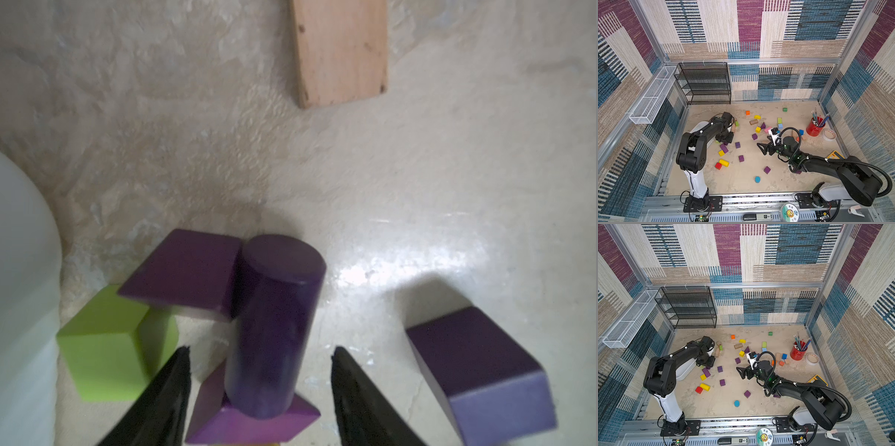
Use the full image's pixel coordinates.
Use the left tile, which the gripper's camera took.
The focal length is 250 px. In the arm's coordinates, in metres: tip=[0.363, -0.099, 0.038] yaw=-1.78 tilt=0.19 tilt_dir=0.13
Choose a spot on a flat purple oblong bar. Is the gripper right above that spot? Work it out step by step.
Flat purple oblong bar: pixel (183, 270)
Going straight down, the gripper lands at: (262, 357)
Offset right in the image ≈ -0.025 m
Offset up in the image ≈ 0.039 m
Image right, in the arm's axes = (cos(yaw), sin(yaw)) = (cos(-1.78), sin(-1.78)) = (-0.208, -0.978)
Image up, in the arm's axes = (-sin(yaw), cos(yaw)) = (0.978, -0.208)
Move = offset right × image right + offset up × image up = -0.025 × (-0.208, -0.978) + 0.039 × (0.978, -0.208) = (0.043, 0.016) m
Goal = tip + move = (0.363, -0.099) + (0.043, 0.016) = (0.406, -0.083) m
Length of the move = √(0.043² + 0.016²) = 0.046 m
Lined up (within 0.02 m)? 0.046 ≥ 0.02, so no
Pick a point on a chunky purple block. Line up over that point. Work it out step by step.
Chunky purple block: pixel (477, 367)
Going straight down, the gripper lands at: (262, 357)
Offset right in the image ≈ 0.075 m
Offset up in the image ≈ 0.003 m
Image right, in the arm's axes = (cos(yaw), sin(yaw)) = (cos(-1.78), sin(-1.78)) = (-0.208, -0.978)
Image up, in the arm's axes = (-sin(yaw), cos(yaw)) = (0.978, -0.208)
Move = offset right × image right + offset up × image up = 0.075 × (-0.208, -0.978) + 0.003 × (0.978, -0.208) = (-0.013, -0.074) m
Goal = tip + move = (0.363, -0.099) + (-0.013, -0.074) = (0.350, -0.173) m
Length of the move = √((-0.013)² + (-0.074)²) = 0.075 m
Lined up already (within 0.02 m)? 0.075 ≥ 0.02, so no
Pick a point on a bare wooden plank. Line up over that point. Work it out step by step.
Bare wooden plank: pixel (339, 49)
Going straight down, the gripper lands at: (262, 357)
Offset right in the image ≈ 0.021 m
Offset up in the image ≈ 0.097 m
Image right, in the arm's axes = (cos(yaw), sin(yaw)) = (cos(-1.78), sin(-1.78)) = (-0.208, -0.978)
Image up, in the arm's axes = (-sin(yaw), cos(yaw)) = (0.978, -0.208)
Move = offset right × image right + offset up × image up = 0.021 × (-0.208, -0.978) + 0.097 × (0.978, -0.208) = (0.090, -0.041) m
Goal = tip + move = (0.363, -0.099) + (0.090, -0.041) = (0.453, -0.140) m
Length of the move = √(0.090² + (-0.041)²) = 0.099 m
Lined up already (within 0.02 m)? 0.099 ≥ 0.02, so no
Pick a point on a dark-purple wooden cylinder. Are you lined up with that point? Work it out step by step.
Dark-purple wooden cylinder: pixel (272, 328)
Going straight down, the gripper lands at: (262, 357)
Offset right in the image ≈ 0.003 m
Offset up in the image ≈ 0.019 m
Image right, in the arm's axes = (cos(yaw), sin(yaw)) = (cos(-1.78), sin(-1.78)) = (-0.208, -0.978)
Image up, in the arm's axes = (-sin(yaw), cos(yaw)) = (0.978, -0.208)
Move = offset right × image right + offset up × image up = 0.003 × (-0.208, -0.978) + 0.019 × (0.978, -0.208) = (0.018, -0.007) m
Goal = tip + move = (0.363, -0.099) + (0.018, -0.007) = (0.381, -0.106) m
Length of the move = √(0.018² + (-0.007)²) = 0.019 m
Lined up (within 0.02 m)? 0.019 < 0.02, so yes
